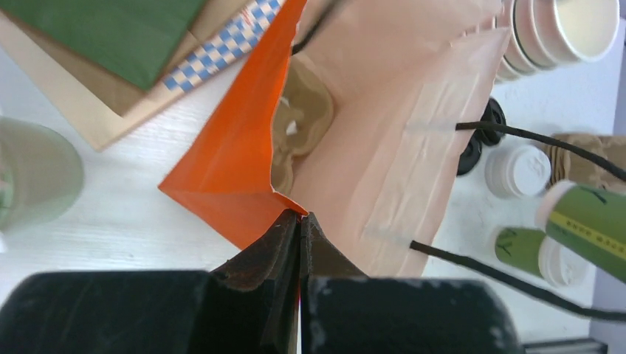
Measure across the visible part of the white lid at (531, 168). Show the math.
Real size ≈ 8.1 cm
Edge pixels: (519, 193), (541, 150)
Size in pixels = √((541 − 519)² + (193 − 150)²) = 48 px
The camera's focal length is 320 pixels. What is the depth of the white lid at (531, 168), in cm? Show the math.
Depth = focal length × real size / size in pixels = 320 × 8.1 / 48 = 54.0 cm
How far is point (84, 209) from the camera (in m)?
0.343
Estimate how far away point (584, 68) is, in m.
0.650
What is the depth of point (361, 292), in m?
0.032
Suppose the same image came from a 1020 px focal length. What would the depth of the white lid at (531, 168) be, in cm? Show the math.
Depth = focal length × real size / size in pixels = 1020 × 8.1 / 48 = 172.1 cm
